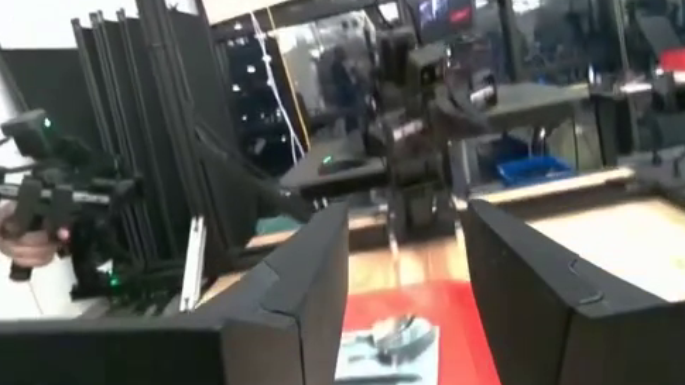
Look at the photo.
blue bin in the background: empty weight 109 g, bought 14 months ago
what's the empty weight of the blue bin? 109 g
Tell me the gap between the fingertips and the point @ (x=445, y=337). Roughly 40.8 centimetres.
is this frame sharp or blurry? blurry
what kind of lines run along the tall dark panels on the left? roughly vertical lines
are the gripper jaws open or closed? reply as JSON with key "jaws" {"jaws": "open"}
